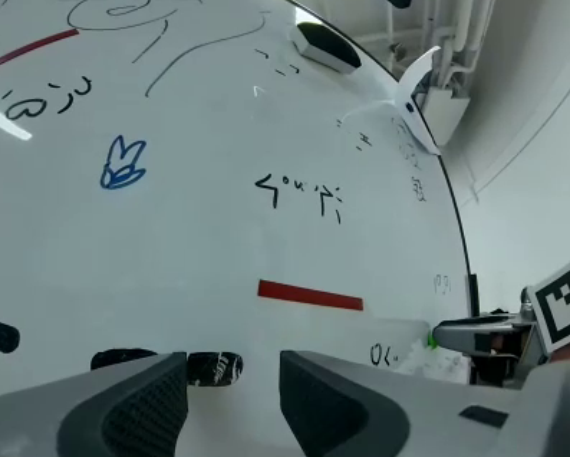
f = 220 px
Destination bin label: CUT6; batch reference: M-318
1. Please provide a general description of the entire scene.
The photo shows a white board surface bearing black handwritten marks, a small blue drawing and red strips. Dark gripper jaws appear along the lower edge, and a black-and-white patterned marker is visible at the right. Pale pipes and a wall can be seen in the background at the upper right.
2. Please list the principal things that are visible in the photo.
The photo shows a white board, red strips, black handwriting, a blue drawing, gripper jaws, dark objects near the jaws, a black-and-white patterned marker and pale pipes.
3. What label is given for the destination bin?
The label given for the destination bin is CUT6.
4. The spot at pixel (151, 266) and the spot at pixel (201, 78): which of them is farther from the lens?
spot at pixel (201, 78)
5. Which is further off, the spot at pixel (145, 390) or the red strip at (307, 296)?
red strip at (307, 296)
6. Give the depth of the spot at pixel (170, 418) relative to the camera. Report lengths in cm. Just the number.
7.0
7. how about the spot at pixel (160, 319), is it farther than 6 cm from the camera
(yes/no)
Yes.
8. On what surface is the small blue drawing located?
The small blue drawing is on the white board.
